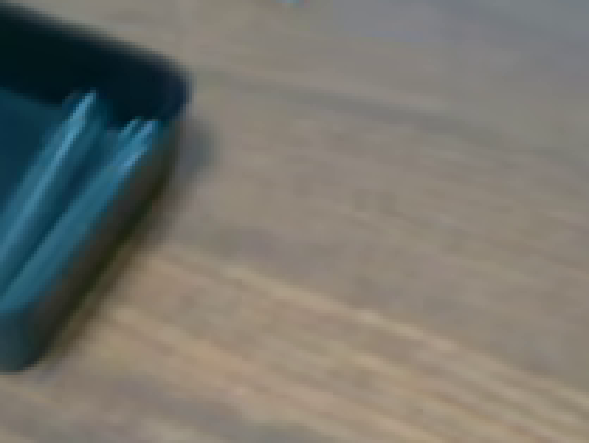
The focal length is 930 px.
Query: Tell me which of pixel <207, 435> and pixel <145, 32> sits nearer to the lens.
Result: Going with pixel <207, 435>.
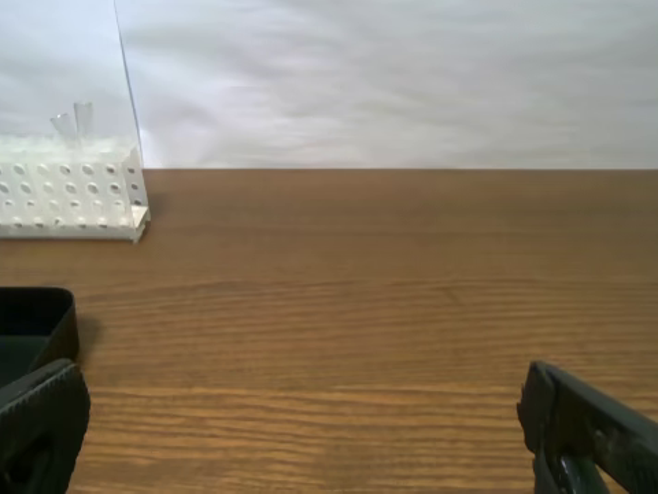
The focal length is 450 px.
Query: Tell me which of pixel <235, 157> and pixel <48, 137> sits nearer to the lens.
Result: Going with pixel <48, 137>.
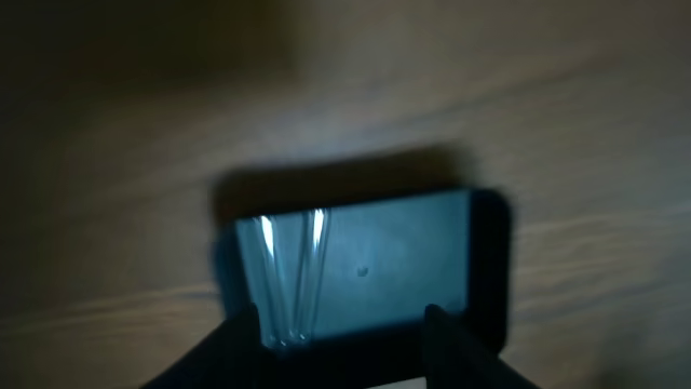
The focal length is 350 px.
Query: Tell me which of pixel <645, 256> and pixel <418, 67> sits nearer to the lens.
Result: Going with pixel <418, 67>.
